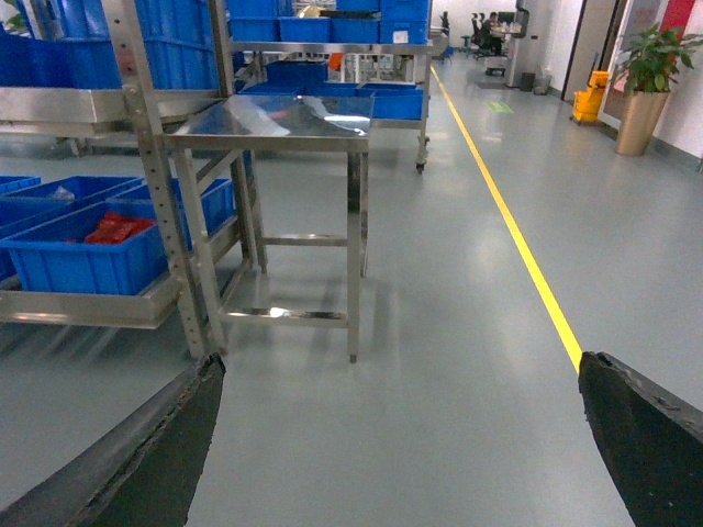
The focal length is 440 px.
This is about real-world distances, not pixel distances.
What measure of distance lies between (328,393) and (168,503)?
1387mm

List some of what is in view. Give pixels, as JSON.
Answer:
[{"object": "potted plant", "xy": [643, 89]}, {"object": "steel table", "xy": [280, 122]}]

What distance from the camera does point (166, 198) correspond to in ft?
3.949

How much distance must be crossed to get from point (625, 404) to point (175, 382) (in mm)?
87

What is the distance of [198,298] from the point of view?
1466 millimetres

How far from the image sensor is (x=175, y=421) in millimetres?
77

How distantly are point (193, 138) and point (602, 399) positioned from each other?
47.93 inches

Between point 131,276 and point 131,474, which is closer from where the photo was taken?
point 131,474

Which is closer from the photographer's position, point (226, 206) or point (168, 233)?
point (168, 233)

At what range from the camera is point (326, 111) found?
143.4 cm

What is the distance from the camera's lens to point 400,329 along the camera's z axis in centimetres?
170.7

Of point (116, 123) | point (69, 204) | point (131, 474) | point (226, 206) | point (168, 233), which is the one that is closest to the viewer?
point (131, 474)

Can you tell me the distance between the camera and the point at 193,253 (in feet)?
4.508

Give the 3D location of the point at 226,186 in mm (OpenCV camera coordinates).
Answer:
(-583, -381, 1934)

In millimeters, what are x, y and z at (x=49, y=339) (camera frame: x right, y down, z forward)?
(-1151, 249, 1633)

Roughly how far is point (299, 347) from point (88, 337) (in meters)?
0.797

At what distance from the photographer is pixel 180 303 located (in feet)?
4.559

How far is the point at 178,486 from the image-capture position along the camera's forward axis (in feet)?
0.266
